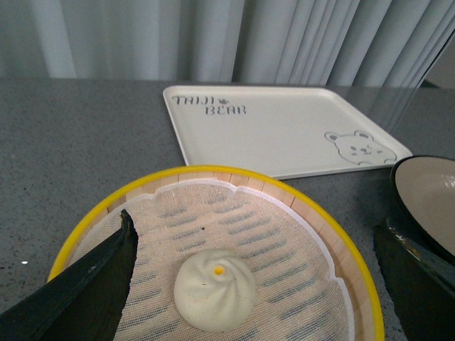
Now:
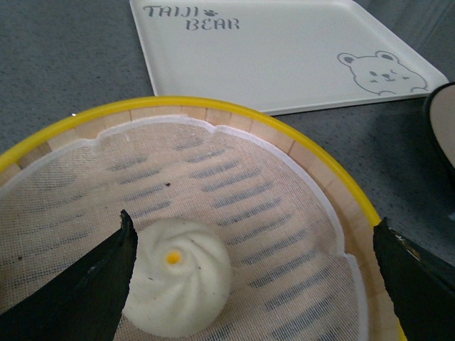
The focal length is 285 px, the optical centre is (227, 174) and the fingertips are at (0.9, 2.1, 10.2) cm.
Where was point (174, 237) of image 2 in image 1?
[217, 258]
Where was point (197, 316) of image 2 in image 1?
[234, 313]
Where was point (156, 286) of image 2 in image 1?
[208, 289]
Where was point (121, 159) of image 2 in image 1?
[169, 209]
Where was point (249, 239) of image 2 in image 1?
[264, 269]
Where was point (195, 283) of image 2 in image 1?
[233, 289]
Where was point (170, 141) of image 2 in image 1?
[203, 197]
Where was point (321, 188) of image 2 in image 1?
[316, 231]
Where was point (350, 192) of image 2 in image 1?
[336, 233]
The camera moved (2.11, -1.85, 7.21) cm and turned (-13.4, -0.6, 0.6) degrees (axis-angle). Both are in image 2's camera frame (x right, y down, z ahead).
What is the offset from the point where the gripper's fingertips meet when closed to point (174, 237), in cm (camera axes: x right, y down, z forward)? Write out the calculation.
Match in image 1: (217, 258)
Lens distortion: small
With the camera's turn undone = (217, 258) rotated by (13.4, 0.6, -0.6) degrees = (221, 189)
Parallax in y = 189 - 237 = -48 px
Pixels from centre = 189 - 174 = 15 px
Depth = (focal length · move down - pixels from centre · move ahead) / parallax = (285 · (-1.85) - 15 · 7.21) / (-48) = (-527.25 - 108.15) / (-48) = -635.4 / (-48) = 13.2 cm
Right of the camera = (x - centre x) · depth / focal length = (174 - 227) · 13.2 / 285 = -2.5 cm
Down from the camera = (y - centre y) · depth / focal length = (237 - 174) · 13.2 / 285 = 2.9 cm
Offset = (right, down, depth) - fingertips = (-2.5, 2.9, 13.2) - (0.9, 2.1, 10.2) = (-3.4, 0.8, 3.0) cm
If I closed now, would that point be between the fingertips? no
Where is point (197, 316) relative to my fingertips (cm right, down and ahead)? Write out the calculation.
Match in image 1: (234, 313)
Lens distortion: small
With the camera's turn undone = (234, 313) rotated by (13.4, 0.6, -0.6) degrees = (237, 238)
Parallax in y = 238 - 316 = -78 px
Pixels from centre = 238 - 174 = 64 px
Depth = (focal length · move down - pixels from centre · move ahead) / parallax = (285 · (-1.85) - 64 · 7.21) / (-78) = (-527.25 - 461.44) / (-78) = -988.69 / (-78) = 12.7 cm
Right of the camera = (x - centre x) · depth / focal length = (197 - 227) · 12.7 / 285 = -1.3 cm
Down from the camera = (y - centre y) · depth / focal length = (316 - 174) · 12.7 / 285 = 6.3 cm
Offset = (right, down, depth) - fingertips = (-1.3, 6.3, 12.7) - (0.9, 2.1, 10.2) = (-2.2, 4.2, 2.5) cm
If I closed now, would that point be between the fingertips? no
